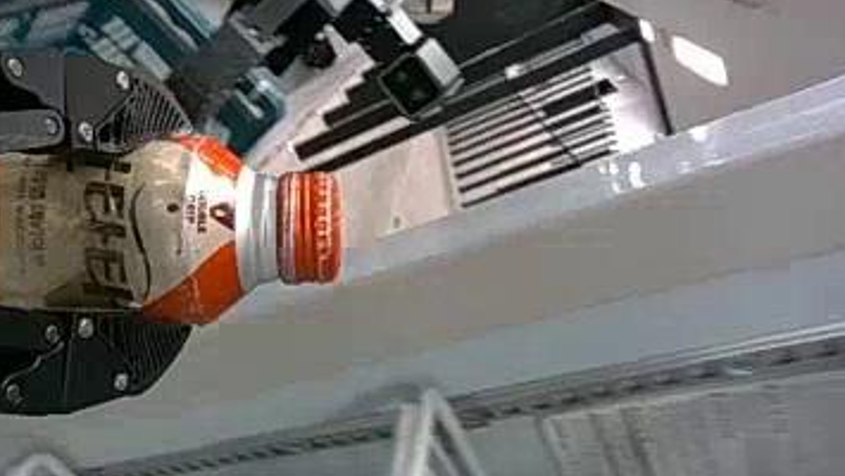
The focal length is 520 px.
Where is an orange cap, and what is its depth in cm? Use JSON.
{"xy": [310, 210], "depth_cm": 13.8}
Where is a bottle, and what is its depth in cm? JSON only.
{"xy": [155, 229], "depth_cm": 12.8}
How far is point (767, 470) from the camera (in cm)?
24.1
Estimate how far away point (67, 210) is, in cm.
13.2
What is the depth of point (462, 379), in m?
0.25
